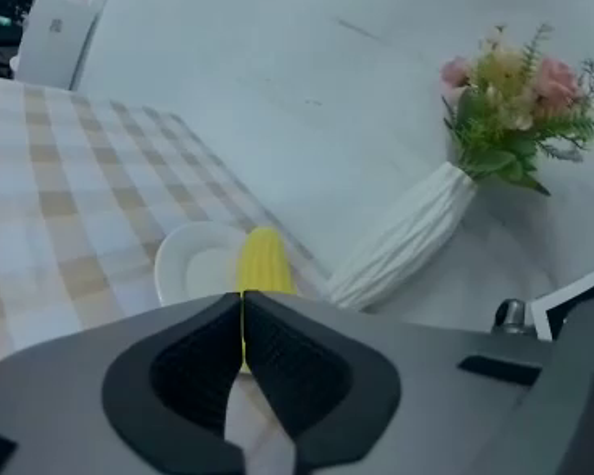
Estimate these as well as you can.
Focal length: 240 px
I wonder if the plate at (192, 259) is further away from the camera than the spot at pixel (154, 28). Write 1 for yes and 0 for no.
0
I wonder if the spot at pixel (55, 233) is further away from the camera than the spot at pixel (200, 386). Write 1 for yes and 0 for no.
1
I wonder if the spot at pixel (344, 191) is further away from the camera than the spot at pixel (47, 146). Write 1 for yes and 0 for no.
1
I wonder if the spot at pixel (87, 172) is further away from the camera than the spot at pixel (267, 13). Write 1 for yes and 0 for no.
0
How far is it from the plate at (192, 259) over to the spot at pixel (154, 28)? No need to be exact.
29 in
